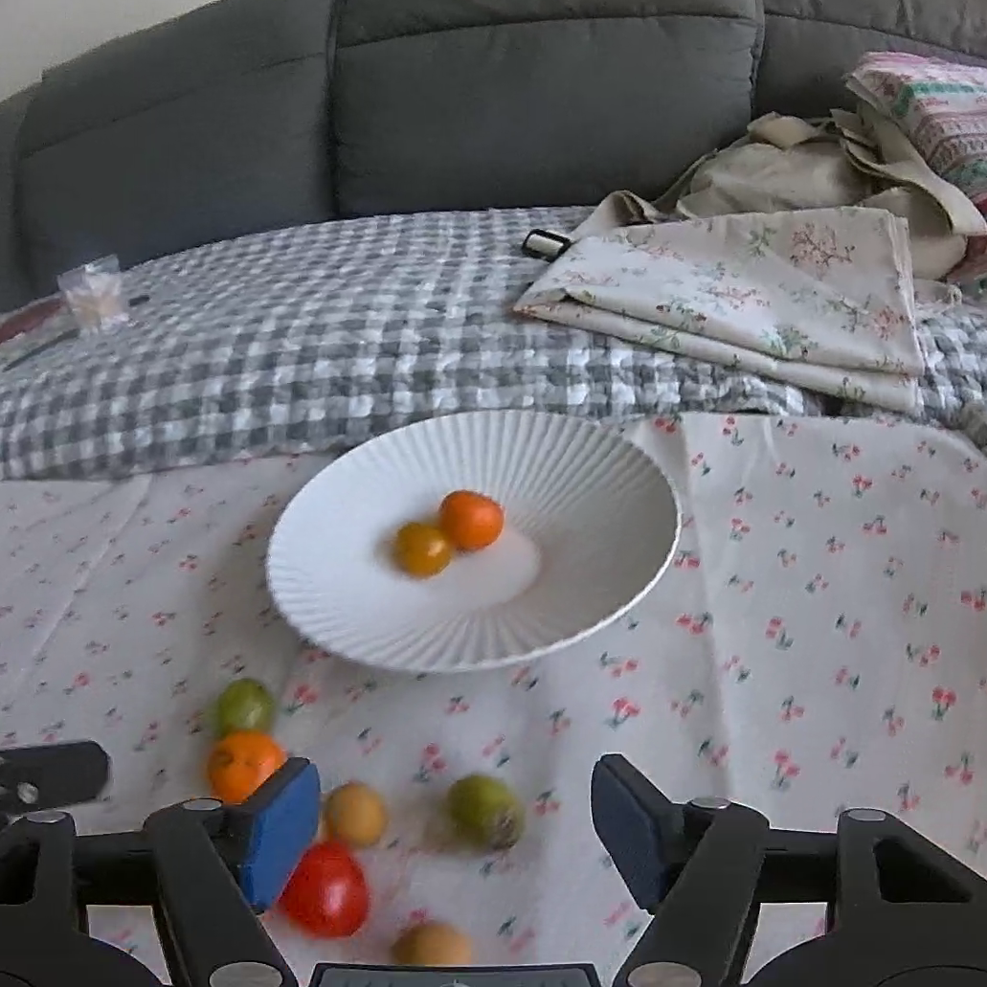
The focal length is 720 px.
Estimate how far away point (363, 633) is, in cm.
32.8
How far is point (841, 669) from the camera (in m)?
0.30
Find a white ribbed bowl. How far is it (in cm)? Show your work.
Position in the image: (591, 514)
Edge pixels: (267, 570), (677, 511)
Size in the image = sqrt((677 - 267)**2 + (570 - 511)**2) = 414 px
True size ~ 20.9 cm
Depth = focal length * true size / size in the image = 720 * 20.9 / 414 = 36.3 cm
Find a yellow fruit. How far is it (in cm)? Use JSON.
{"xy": [426, 942], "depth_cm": 22.4}
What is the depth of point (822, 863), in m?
0.08
